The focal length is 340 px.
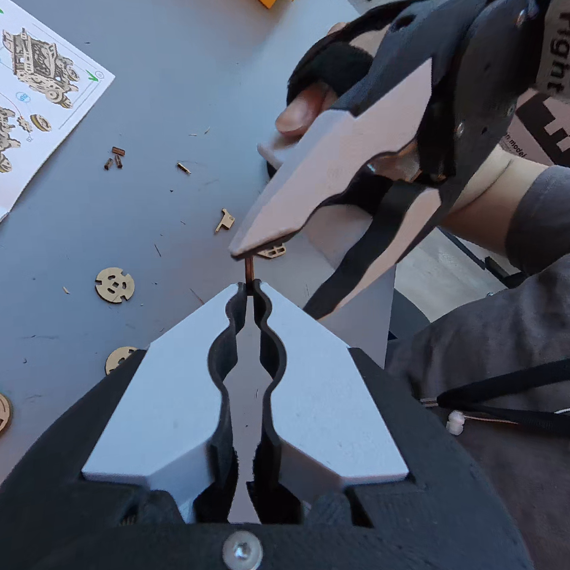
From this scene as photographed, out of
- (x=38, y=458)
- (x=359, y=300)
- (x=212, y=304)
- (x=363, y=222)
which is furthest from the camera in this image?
(x=359, y=300)

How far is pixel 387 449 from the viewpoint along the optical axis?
68 mm

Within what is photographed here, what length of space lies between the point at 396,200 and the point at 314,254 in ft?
0.551

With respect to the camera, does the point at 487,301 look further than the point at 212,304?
Yes

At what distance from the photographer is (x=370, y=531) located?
5.1 centimetres

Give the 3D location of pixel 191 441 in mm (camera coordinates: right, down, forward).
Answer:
(-20, 33, 66)

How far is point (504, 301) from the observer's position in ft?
1.213

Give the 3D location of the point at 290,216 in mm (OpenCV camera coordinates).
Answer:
(1, -25, 134)

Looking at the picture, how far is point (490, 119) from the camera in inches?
7.14

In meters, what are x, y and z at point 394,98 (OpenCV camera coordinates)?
(0.040, -0.069, 0.139)

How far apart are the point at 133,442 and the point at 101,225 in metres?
0.200

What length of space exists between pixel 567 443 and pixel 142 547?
31.2cm

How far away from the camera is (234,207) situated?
0.306 metres

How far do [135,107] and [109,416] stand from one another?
0.284 m

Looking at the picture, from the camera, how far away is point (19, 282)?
0.600 ft

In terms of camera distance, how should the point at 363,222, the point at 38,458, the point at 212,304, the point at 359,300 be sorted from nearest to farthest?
1. the point at 38,458
2. the point at 212,304
3. the point at 363,222
4. the point at 359,300

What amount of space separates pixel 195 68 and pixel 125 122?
0.114 metres

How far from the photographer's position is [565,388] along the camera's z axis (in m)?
0.274

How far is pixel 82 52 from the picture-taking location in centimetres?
26.7

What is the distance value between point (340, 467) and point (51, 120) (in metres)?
0.278

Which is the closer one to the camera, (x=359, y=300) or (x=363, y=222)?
(x=363, y=222)

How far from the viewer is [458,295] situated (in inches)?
84.01
